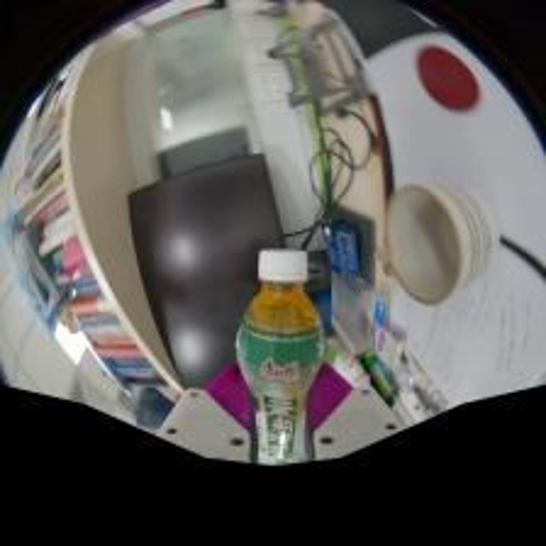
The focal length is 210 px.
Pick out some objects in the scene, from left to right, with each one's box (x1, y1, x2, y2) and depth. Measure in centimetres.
book: [88, 334, 134, 346]; 41.6 cm
book: [93, 344, 146, 358]; 42.7 cm
black monitor: [129, 156, 285, 388]; 40.3 cm
blue packet: [322, 219, 363, 278]; 40.0 cm
green marker: [363, 351, 397, 407]; 37.4 cm

